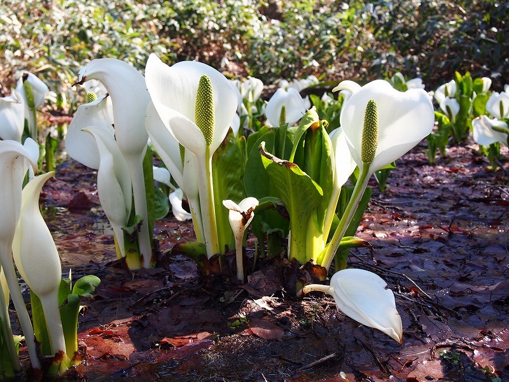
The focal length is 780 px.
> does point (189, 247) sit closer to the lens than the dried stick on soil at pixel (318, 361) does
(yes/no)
No.
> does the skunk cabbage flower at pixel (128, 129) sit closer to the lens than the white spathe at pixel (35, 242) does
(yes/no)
No.
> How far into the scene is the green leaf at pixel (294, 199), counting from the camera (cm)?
Maybe 85.2 cm.
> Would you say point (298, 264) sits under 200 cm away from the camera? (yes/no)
Yes.
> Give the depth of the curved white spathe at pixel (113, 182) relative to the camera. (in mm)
That's 913 mm.
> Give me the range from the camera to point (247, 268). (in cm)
Somewhere near 92.3 cm.
